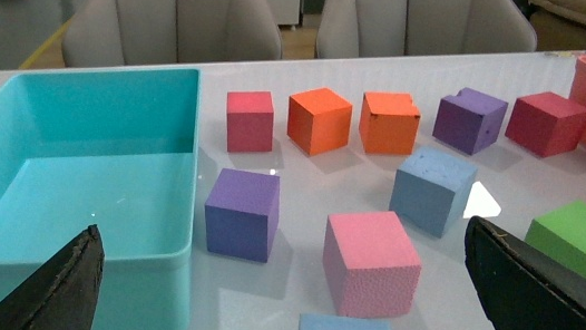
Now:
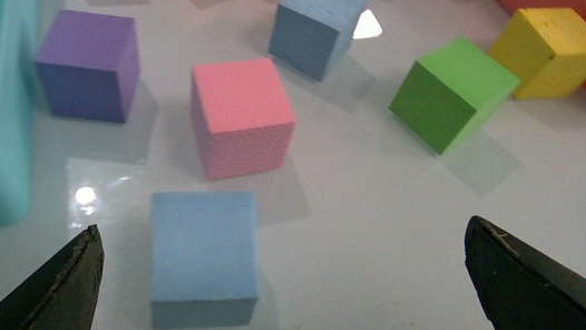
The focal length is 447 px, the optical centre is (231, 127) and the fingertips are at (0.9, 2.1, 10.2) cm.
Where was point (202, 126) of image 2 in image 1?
[338, 264]
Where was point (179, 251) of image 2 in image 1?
out of view
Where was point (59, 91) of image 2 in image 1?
[218, 231]
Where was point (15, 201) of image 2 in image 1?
[183, 316]
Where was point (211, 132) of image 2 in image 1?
[347, 268]
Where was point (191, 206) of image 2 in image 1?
[335, 326]
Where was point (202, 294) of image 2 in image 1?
out of view
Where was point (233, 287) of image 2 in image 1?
out of view
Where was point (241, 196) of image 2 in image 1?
[378, 324]
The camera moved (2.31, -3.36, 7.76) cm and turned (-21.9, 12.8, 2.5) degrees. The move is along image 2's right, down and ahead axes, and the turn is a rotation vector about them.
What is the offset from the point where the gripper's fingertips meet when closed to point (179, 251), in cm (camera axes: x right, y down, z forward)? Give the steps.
In image 1: out of view, so can't triangulate
Estimated depth ≈ 23.0 cm
Right of the camera = (x - centre x) * depth / focal length = (179 - 231) * 23.0 / 447 = -2.7 cm
Down from the camera = (y - centre y) * depth / focal length = (251 - 127) * 23.0 / 447 = 6.4 cm
Offset = (right, down, depth) - fingertips = (-2.7, 6.4, 23.0) - (0.9, 2.1, 10.2) = (-3.6, 4.3, 12.8) cm
Between the fingers? no
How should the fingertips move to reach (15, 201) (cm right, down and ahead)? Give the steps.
In image 1: (183, 316)
Lens distortion: small
Without the rotation = (183, 316) rotated by (21.9, -12.8, -2.5) degrees = (90, 143)
Disparity in x = 90 - 15 = 75 px
Pixels from centre = 90 - 231 = -141 px
Depth = (focal length * move right - pixels from centre * move ahead) / disparity = (447 * 2.31 - (-141) * 7.76) / 75 = (1032.57 - (-1094.16)) / 75 = 2126.73 / 75 = 28.4 cm
Right of the camera = (x - centre x) * depth / focal length = (15 - 231) * 28.4 / 447 = -13.7 cm
Down from the camera = (y - centre y) * depth / focal length = (201 - 127) * 28.4 / 447 = 4.7 cm
Offset = (right, down, depth) - fingertips = (-13.7, 4.7, 28.4) - (0.9, 2.1, 10.2) = (-14.6, 2.6, 18.2) cm
Between the fingers? no
